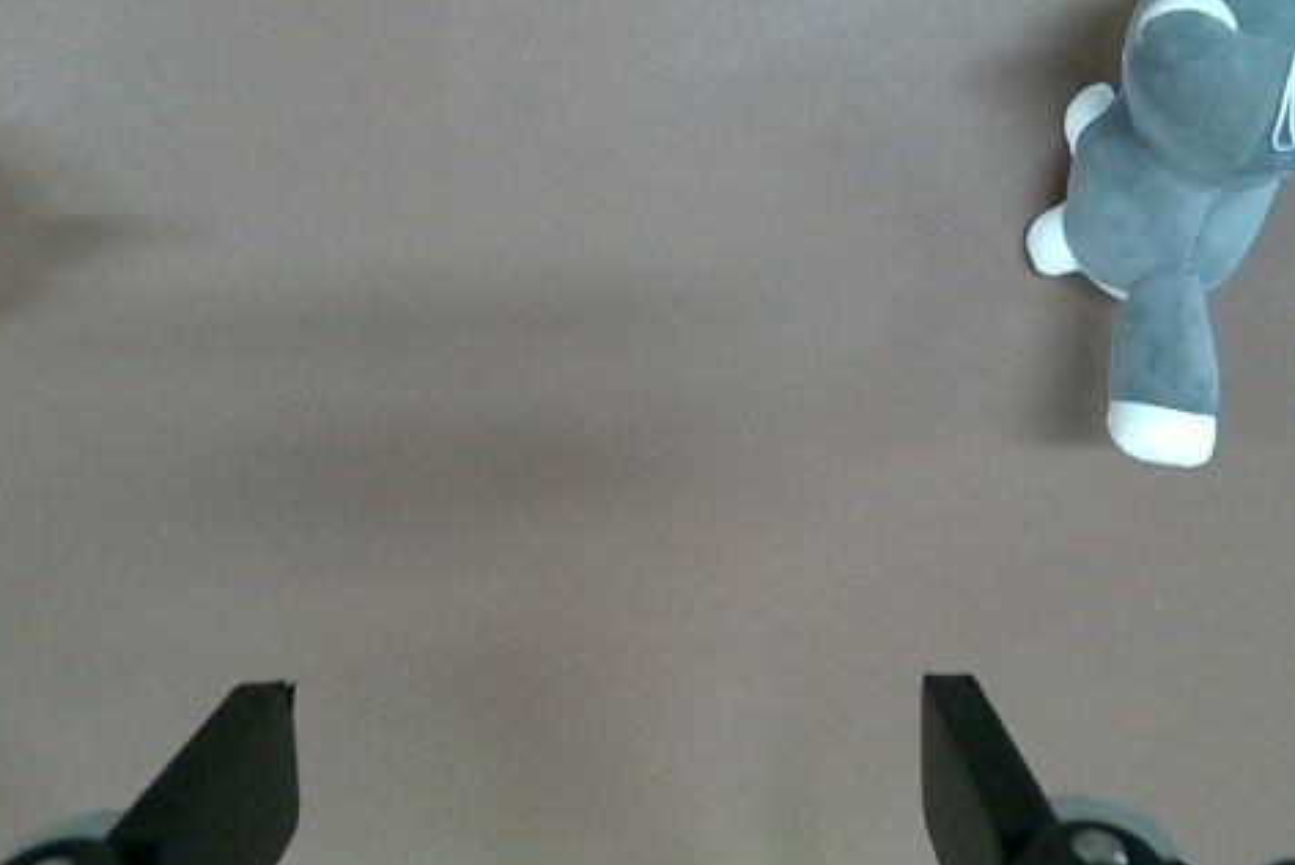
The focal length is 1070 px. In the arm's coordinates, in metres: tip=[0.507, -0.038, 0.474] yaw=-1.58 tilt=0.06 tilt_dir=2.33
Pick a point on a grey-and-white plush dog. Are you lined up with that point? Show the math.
Grey-and-white plush dog: at (1222, 163)
Going straight down, the gripper lands at: (685, 280)
Error right in the image ≈ 0.258 m
Error up in the image ≈ 0.069 m
Image right, in the arm's axes = (cos(yaw), sin(yaw)) = (cos(-1.58), sin(-1.58)) = (-0.009, -1.000)
Image up, in the arm's axes = (-sin(yaw), cos(yaw)) = (1.000, -0.009)
Move = error right × image right + error up × image up = 0.258 × (-0.009, -1.000) + 0.069 × (1.000, -0.009) = (0.067, -0.259) m
New position = tip + move = (0.507, -0.038) + (0.067, -0.259) = (0.574, -0.297) m
Length of the move = √(0.067² + (-0.259)²) = 0.268 m
Lined up (within 0.02 m)? 0.268 ≥ 0.02, so no
